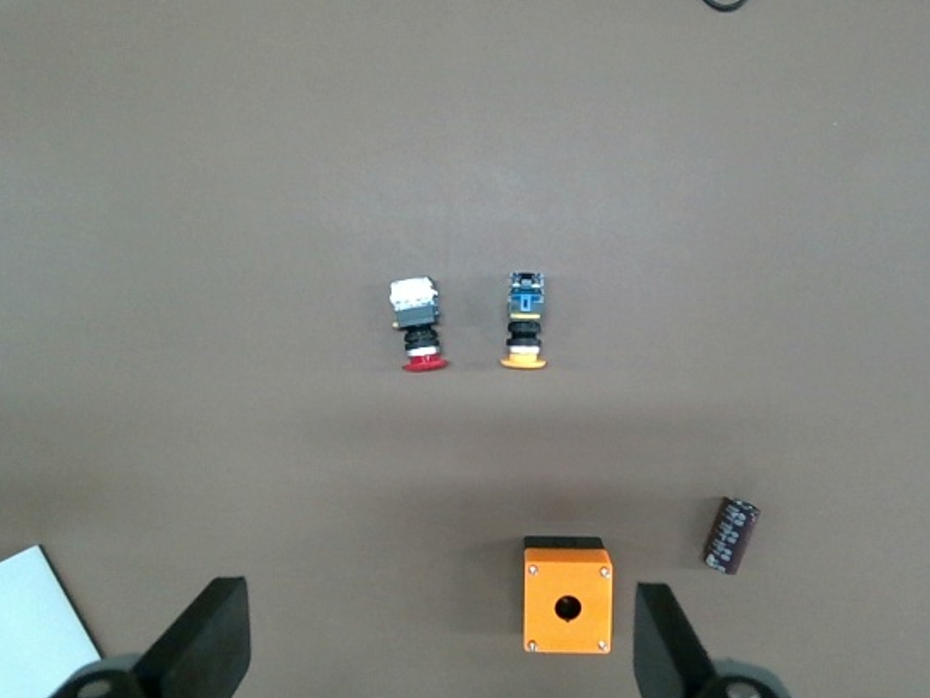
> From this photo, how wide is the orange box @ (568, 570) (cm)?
7.0 cm
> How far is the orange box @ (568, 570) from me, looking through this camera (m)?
0.542 m
